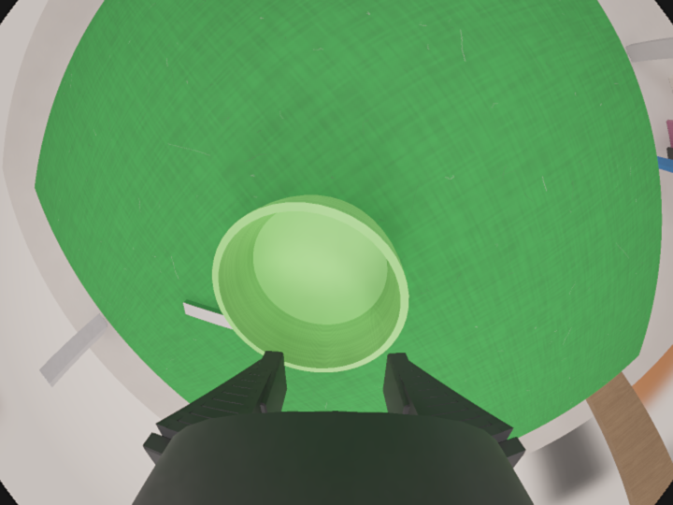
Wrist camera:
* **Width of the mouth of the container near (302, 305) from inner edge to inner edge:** 105 mm
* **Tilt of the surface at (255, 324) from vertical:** 5 degrees
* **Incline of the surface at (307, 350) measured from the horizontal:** 85 degrees
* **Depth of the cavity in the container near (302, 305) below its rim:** 41 mm
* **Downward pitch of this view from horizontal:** 65 degrees
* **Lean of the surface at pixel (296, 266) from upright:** 90 degrees
